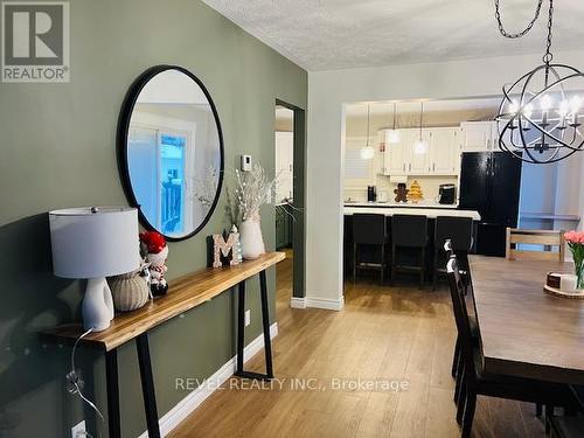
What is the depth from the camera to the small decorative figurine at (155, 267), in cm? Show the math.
Edges: (150, 230), (163, 294)
Real span across the line of sight ≈ 30.8 cm
Apparent span = √((163 − 150)² + (294 − 230)²) = 65 px
Focal length ≈ 420 px
Depth = focal length × real span / apparent span = 420 × 30.8 / 65 = 199.0 cm
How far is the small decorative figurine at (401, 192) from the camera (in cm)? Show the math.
Edges: (401, 182), (401, 202)
Real span across the line of sight ≈ 35.6 cm
Apparent span = 202 − 182 = 20 px
Depth = focal length × real span / apparent span = 420 × 35.6 / 20 = 747.6 cm
